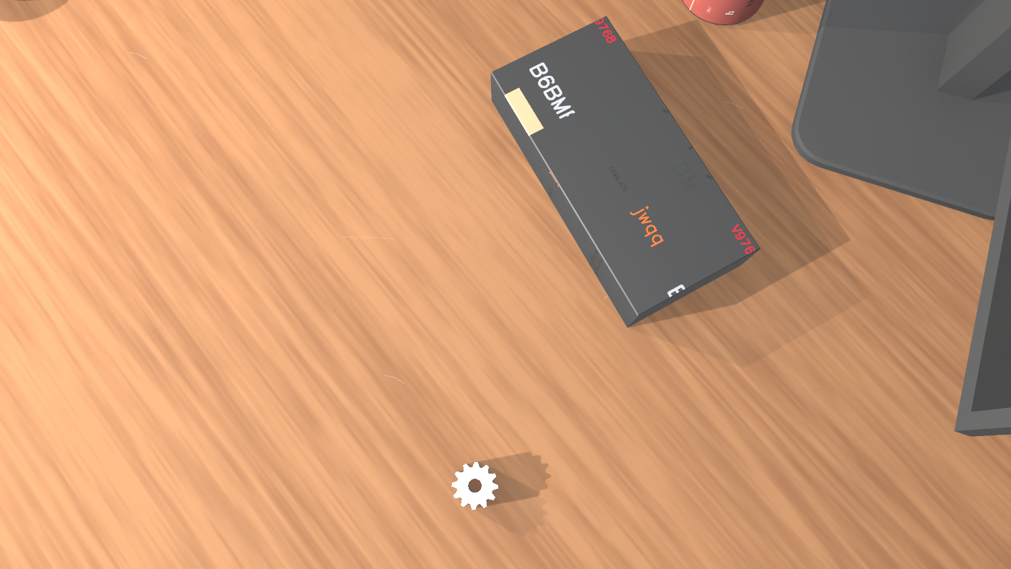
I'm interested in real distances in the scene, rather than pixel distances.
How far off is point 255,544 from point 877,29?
56.4cm

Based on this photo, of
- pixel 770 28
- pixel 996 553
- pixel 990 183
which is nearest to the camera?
pixel 996 553

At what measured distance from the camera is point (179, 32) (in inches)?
21.10

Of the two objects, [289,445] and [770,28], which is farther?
[770,28]

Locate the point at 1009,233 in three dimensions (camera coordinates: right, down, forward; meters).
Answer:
(0.249, -0.025, 0.350)

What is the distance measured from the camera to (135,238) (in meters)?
0.496

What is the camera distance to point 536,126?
0.473 meters

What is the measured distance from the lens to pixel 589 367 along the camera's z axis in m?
0.475

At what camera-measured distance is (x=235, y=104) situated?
0.521m

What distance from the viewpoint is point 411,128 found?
51.7 cm

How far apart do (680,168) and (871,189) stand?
151 millimetres

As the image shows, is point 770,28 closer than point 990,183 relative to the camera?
No

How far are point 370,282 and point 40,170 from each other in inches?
10.01

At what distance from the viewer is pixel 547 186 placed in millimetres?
494

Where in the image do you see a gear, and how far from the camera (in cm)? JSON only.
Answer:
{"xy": [466, 490], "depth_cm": 43.7}

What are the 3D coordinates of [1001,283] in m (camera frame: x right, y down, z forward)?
(0.240, -0.001, 0.344)

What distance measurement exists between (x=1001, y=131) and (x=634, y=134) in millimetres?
270

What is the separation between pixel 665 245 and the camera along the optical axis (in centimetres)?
45.3
